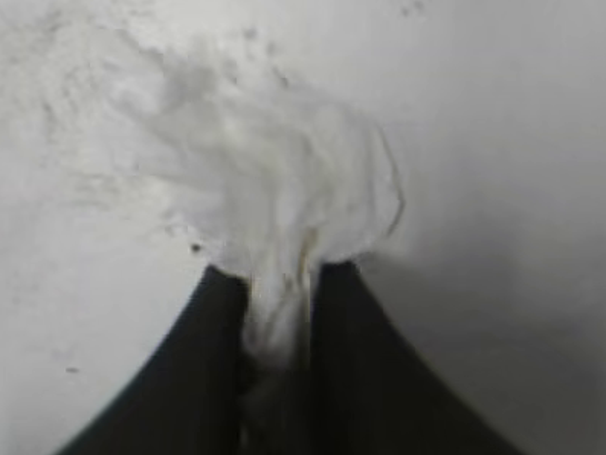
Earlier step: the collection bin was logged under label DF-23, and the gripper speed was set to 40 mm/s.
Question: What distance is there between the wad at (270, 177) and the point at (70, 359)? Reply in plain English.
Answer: It's about 4 cm.

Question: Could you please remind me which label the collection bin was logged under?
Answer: DF-23

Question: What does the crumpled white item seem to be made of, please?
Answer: Thin paper or tissue

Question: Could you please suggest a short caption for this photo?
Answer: Gripper at a crumpled item

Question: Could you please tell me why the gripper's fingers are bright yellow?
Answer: The gripper's fingers are actually dark, not bright yellow.

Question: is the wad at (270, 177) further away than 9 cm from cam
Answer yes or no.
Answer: Yes

